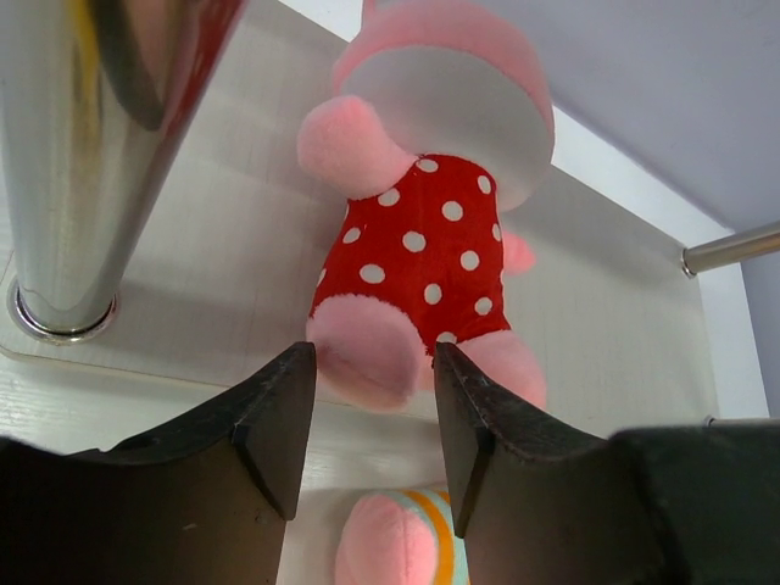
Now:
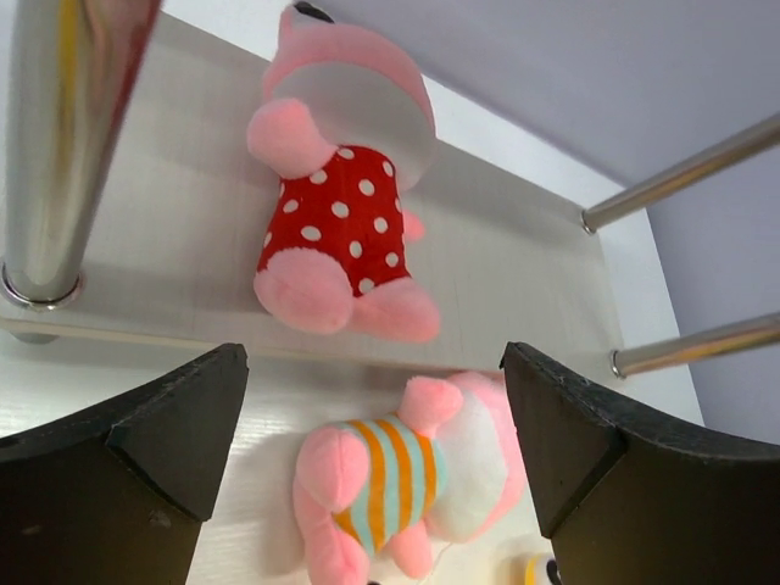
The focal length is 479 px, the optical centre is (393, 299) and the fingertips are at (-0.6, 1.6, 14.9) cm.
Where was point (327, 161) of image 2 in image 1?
[401, 176]
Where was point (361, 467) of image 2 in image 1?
[426, 558]
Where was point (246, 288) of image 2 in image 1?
[300, 333]
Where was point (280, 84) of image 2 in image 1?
[351, 75]
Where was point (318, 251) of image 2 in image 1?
[378, 300]
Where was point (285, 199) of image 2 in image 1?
[347, 225]
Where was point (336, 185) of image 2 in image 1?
[412, 209]
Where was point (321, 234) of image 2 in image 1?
[385, 275]
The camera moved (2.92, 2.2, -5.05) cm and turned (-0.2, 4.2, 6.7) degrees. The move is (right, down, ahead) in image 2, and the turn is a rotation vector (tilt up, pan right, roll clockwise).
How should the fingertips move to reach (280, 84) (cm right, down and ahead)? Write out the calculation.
Same point in image 1: (351, 75)
Lens distortion: small
Corrected for the turn = (351, 75) rotated by (0.2, -4.2, -6.7) degrees = (289, 79)
Disparity in x = 289 - 280 = 9 px, too small to triangulate
Depth by eye ≈ 23.3 cm
Right of the camera = (x - centre x) · depth / focal length = (280 - 393) · 23.3 / 479 = -5.5 cm
Down from the camera = (y - centre y) · depth / focal length = (84 - 299) · 23.3 / 479 = -10.5 cm
From the fingertips = (right, down, depth) - fingertips = (-5.5, -10.5, 23.3) - (-0.6, 1.6, 14.9) = (-4.9, -12.1, 8.4) cm
Between the fingers? no
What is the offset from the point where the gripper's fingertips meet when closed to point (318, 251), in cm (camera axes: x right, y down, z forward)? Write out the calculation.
Same point in image 1: (378, 300)
Lens distortion: small
Corrected for the turn = (378, 300) rotated by (0.2, -4.2, -6.7) degrees = (343, 302)
Disparity in y = 302 - 251 = 51 px
Pixels from centre = 302 - 299 = 3 px
Depth = (focal length · move down - pixels from centre · move ahead) / disparity = (479 · 2.2 - 3 · (-5.05)) / 51 = (1053.8 - (-15.15)) / 51 = 1068.95 / 51 = 21.0 cm
Right of the camera = (x - centre x) · depth / focal length = (318 - 393) · 21.0 / 479 = -3.3 cm
Down from the camera = (y - centre y) · depth / focal length = (251 - 299) · 21.0 / 479 = -2.1 cm
From the fingertips = (right, down, depth) - fingertips = (-3.3, -2.1, 21.0) - (-0.6, 1.6, 14.9) = (-2.7, -3.7, 6.1) cm
Between the fingers? no
